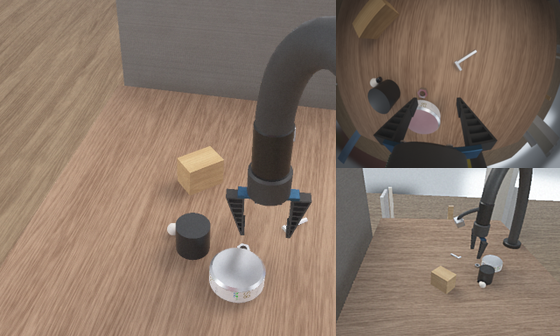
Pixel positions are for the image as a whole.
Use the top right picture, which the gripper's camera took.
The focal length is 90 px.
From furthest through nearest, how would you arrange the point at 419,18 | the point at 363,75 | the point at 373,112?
the point at 373,112
the point at 363,75
the point at 419,18

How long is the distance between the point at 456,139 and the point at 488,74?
0.224m

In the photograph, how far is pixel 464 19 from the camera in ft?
0.462

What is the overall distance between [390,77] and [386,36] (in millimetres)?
91

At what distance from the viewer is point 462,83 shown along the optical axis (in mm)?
186

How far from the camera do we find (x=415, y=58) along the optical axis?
16.2cm

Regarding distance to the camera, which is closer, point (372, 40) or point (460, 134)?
point (372, 40)

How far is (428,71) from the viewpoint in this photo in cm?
17.3

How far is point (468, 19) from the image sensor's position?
14.0cm

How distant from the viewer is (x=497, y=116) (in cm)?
23.1

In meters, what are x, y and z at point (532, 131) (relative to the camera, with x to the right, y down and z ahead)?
(1.366, 0.766, 0.845)

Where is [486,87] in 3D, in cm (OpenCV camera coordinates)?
(8.9, 0.7, 19.3)

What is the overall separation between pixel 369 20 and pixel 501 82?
293 mm

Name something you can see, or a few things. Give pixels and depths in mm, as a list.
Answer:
- hex key (464, 58): 162 mm
- bulb (375, 81): 154 mm
- nut (421, 94): 185 mm
- block (376, 19): 88 mm
- can (425, 118): 170 mm
- cylinder (384, 96): 129 mm

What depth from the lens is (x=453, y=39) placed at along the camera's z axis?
15.4cm

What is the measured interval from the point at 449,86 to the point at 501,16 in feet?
0.664

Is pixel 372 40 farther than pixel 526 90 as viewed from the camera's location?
No

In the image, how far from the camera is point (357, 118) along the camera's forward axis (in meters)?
0.213
